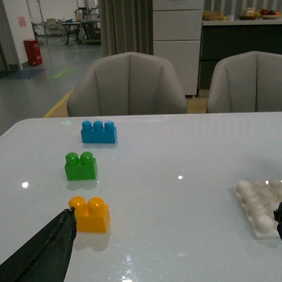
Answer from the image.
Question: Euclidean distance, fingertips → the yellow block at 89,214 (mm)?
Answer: 328

